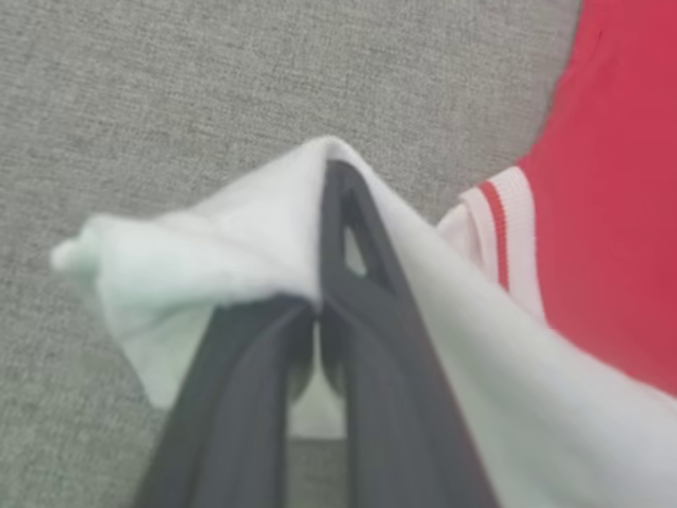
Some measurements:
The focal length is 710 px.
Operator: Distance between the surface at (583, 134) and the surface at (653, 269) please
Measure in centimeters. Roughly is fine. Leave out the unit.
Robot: 4
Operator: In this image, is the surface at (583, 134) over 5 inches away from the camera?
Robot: Yes.
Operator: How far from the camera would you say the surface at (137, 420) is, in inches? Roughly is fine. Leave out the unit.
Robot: 6
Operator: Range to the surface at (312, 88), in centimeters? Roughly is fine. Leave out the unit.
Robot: 19
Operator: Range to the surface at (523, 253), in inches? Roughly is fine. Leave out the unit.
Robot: 7
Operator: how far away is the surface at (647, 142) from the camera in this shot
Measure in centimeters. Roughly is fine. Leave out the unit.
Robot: 20
